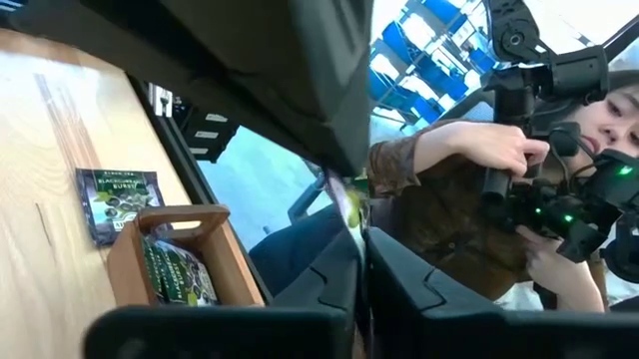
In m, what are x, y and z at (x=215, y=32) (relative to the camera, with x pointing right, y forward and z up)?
(-0.021, 0.064, 0.030)

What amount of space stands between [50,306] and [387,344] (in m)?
0.229

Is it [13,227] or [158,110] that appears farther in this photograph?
[158,110]

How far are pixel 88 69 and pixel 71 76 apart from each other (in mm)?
27

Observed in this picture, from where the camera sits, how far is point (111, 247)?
9.71 inches

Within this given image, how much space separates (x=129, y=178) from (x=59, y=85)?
0.399 ft

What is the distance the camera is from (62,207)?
24.0 cm

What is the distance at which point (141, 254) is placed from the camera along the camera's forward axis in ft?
0.681

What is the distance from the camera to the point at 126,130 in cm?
33.1

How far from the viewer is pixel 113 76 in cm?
36.9

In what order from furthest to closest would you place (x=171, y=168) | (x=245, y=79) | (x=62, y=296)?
(x=171, y=168) → (x=62, y=296) → (x=245, y=79)

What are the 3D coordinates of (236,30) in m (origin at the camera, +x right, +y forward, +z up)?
(-0.017, 0.063, 0.030)

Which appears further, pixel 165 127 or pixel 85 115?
pixel 165 127

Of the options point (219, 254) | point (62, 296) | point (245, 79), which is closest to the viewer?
point (245, 79)

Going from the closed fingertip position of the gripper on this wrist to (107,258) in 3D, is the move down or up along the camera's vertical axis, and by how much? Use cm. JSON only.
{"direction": "down", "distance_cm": 3.7}

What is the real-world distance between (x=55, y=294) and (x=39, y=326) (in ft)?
0.067

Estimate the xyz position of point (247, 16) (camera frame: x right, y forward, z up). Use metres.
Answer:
(-0.014, 0.061, 0.031)

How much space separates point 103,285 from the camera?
0.743 ft

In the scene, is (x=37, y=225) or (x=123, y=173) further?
(x=123, y=173)

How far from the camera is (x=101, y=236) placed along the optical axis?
0.798 feet

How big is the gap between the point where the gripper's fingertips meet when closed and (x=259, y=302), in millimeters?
172

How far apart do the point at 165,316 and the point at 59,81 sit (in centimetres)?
38.6

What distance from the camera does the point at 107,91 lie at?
1.141 feet

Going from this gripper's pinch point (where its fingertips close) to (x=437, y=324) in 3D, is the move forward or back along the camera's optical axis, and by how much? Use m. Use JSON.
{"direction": "back", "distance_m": 0.066}

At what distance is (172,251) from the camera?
0.230 meters

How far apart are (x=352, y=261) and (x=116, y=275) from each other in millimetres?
216

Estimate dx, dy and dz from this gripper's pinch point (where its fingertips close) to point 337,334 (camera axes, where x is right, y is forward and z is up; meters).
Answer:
(-0.008, -0.073, 0.002)
